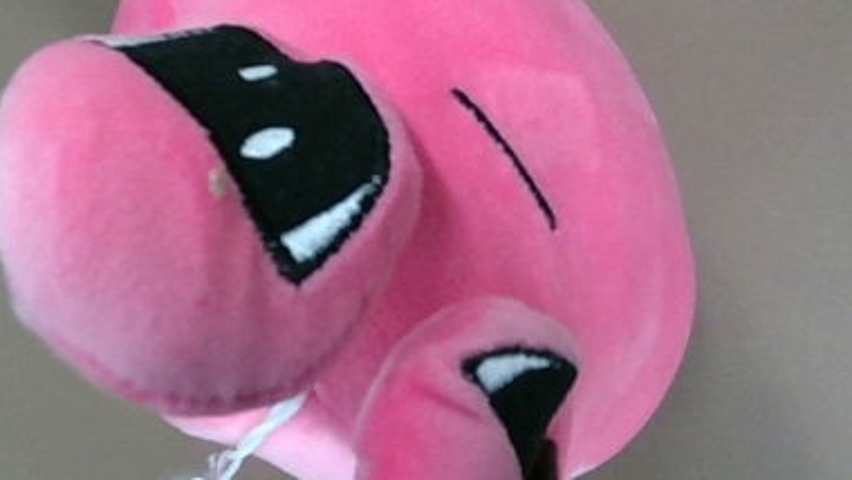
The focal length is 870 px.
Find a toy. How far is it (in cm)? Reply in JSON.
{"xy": [348, 185], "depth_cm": 12.8}
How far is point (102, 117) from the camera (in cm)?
11.5
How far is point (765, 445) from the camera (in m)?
0.33
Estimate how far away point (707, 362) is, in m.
0.32
